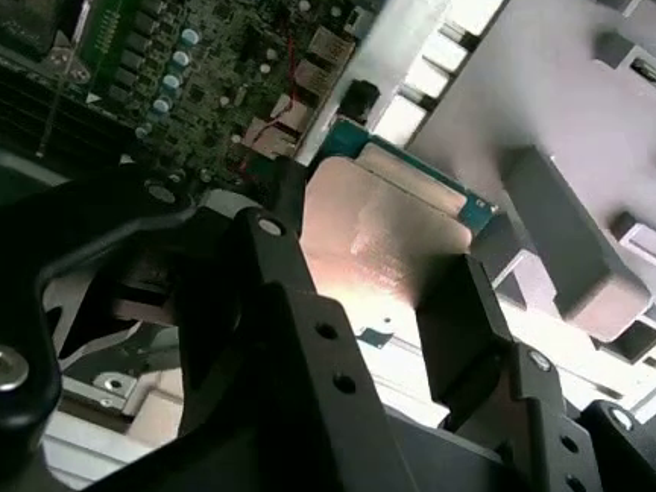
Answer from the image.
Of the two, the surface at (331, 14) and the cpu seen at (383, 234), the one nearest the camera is the cpu seen at (383, 234).
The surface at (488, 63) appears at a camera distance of 34 cm.
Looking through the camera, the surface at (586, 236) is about 27 cm away.
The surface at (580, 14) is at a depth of 32 cm.
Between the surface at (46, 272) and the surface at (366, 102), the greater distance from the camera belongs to the surface at (366, 102).
